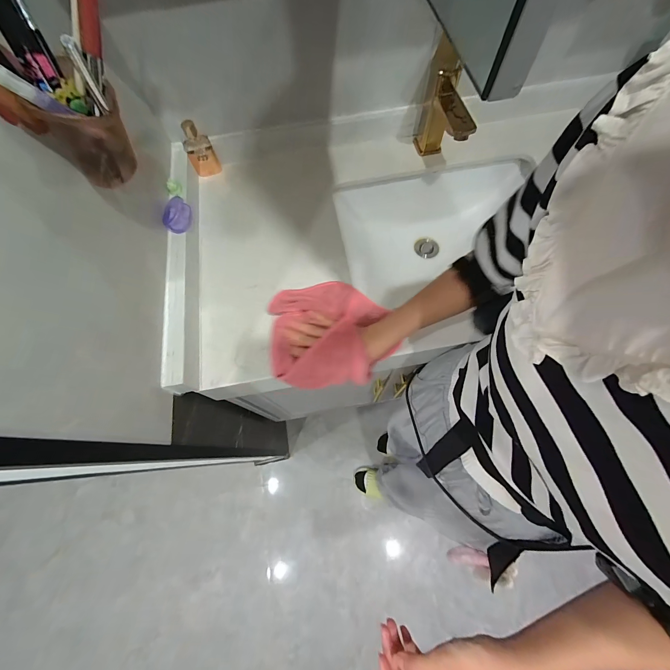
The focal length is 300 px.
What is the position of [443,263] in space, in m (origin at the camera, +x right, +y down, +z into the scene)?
(0.254, -0.167, 0.690)

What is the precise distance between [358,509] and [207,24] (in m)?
1.374

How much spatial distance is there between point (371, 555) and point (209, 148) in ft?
4.418

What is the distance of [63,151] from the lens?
30.8 centimetres

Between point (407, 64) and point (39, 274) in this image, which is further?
point (407, 64)

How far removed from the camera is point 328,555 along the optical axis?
1.085 meters

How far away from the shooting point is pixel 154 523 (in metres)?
1.199

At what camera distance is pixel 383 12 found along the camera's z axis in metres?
0.443

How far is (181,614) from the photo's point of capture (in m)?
1.137

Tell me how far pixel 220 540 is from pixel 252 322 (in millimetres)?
1019

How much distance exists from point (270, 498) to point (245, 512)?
0.100 m

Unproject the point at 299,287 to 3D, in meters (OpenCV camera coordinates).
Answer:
(-0.063, -0.084, 0.522)

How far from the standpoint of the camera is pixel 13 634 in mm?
1136

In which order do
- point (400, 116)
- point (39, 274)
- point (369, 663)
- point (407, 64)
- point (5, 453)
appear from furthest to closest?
point (369, 663) → point (400, 116) → point (407, 64) → point (39, 274) → point (5, 453)

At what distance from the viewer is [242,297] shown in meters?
0.524

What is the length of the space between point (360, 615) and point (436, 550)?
0.342 meters

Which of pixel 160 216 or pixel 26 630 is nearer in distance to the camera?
pixel 160 216

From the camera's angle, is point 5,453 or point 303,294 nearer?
point 5,453

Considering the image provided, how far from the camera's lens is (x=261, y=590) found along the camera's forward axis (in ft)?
3.388

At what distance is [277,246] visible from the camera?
22.08 inches

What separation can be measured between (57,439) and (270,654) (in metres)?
1.329

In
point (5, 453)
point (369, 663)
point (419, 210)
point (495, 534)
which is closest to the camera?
point (5, 453)

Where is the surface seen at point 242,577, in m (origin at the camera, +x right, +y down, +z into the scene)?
(-0.327, 0.858, 1.045)
